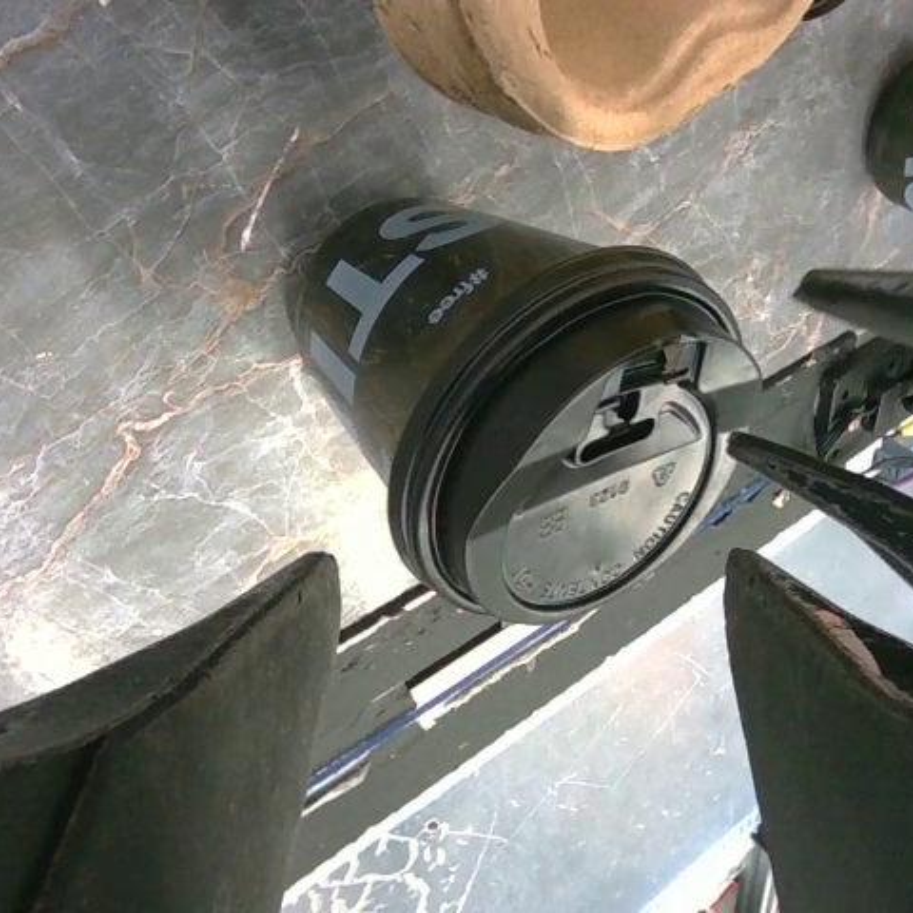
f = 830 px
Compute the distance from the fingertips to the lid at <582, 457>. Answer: About 2.7 cm
